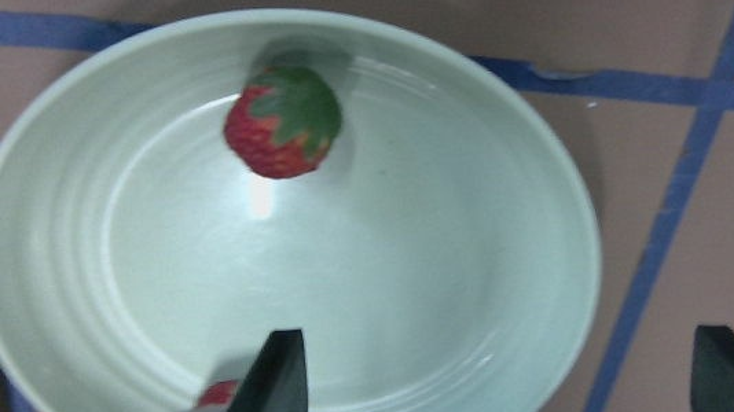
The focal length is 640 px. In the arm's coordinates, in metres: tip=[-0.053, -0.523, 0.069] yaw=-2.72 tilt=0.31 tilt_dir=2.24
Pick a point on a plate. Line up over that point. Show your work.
Plate: pixel (432, 258)
Going straight down, the gripper lands at: (471, 201)
Gap right in the image ≈ -0.014 m
Gap up in the image ≈ -0.024 m
Image right, in the arm's axes = (cos(yaw), sin(yaw)) = (cos(-2.72), sin(-2.72)) = (-0.912, -0.409)
Image up, in the arm's axes = (-sin(yaw), cos(yaw)) = (0.409, -0.912)
Move = gap right * image right + gap up * image up = -0.014 * (-0.912, -0.409) + (-0.024) * (0.409, -0.912) = (0.003, 0.028) m
Target = tip + move = (-0.053, -0.523) + (0.003, 0.028) = (-0.050, -0.495) m
Length of the move = sqrt(0.003^2 + 0.028^2) = 0.028 m
Already lined up (within 0.02 m)? 0.028 >= 0.02, so no
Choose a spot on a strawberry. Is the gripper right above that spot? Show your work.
Strawberry: pixel (282, 125)
Going straight down, the gripper lands at: (471, 201)
Gap right in the image ≈ -0.054 m
Gap up in the image ≈ 0.041 m
Image right, in the arm's axes = (cos(yaw), sin(yaw)) = (cos(-2.72), sin(-2.72)) = (-0.912, -0.409)
Image up, in the arm's axes = (-sin(yaw), cos(yaw)) = (0.409, -0.912)
Move = gap right * image right + gap up * image up = -0.054 * (-0.912, -0.409) + 0.041 * (0.409, -0.912) = (0.066, -0.015) m
Target = tip + move = (-0.053, -0.523) + (0.066, -0.015) = (0.013, -0.538) m
Length of the move = sqrt(0.066^2 + (-0.015)^2) = 0.068 m
Lined up (within 0.02 m)? 0.068 >= 0.02, so no
